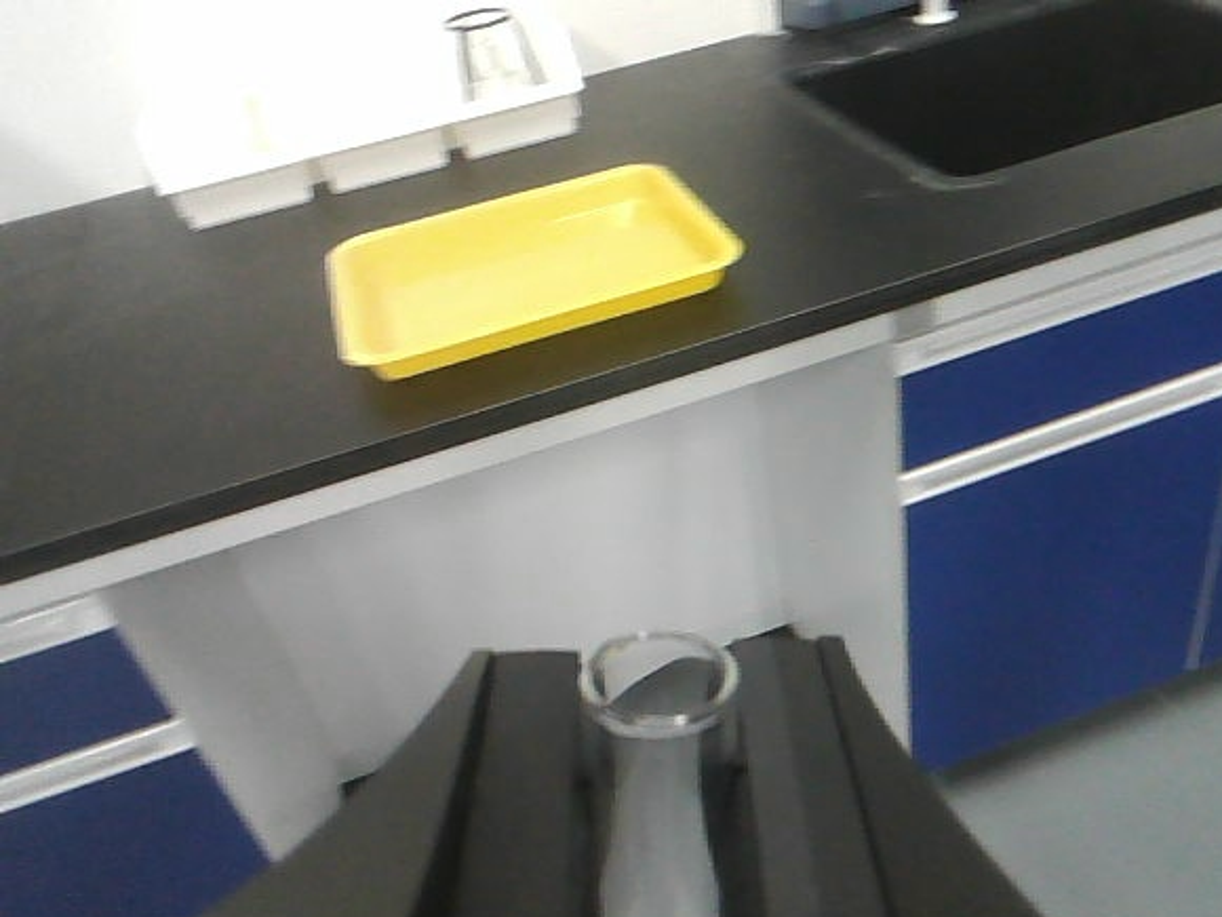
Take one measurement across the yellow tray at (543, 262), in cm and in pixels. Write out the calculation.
Actual size ≈ 32.6 cm
Endpoints: (332, 318), (716, 218)
Apparent size = sqrt((716 - 332)^2 + (318 - 218)^2) = 397 px
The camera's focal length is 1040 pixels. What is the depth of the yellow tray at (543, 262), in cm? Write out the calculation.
Distance = focal length * actual size / apparent size = 1040 * 32.6 / 397 = 85.4 cm
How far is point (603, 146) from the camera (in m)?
1.151
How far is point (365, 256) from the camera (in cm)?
96.0
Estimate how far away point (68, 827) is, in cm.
86.4
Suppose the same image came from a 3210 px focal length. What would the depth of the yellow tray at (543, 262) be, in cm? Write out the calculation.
Distance = focal length * actual size / apparent size = 3210 * 32.6 / 397 = 263.6 cm
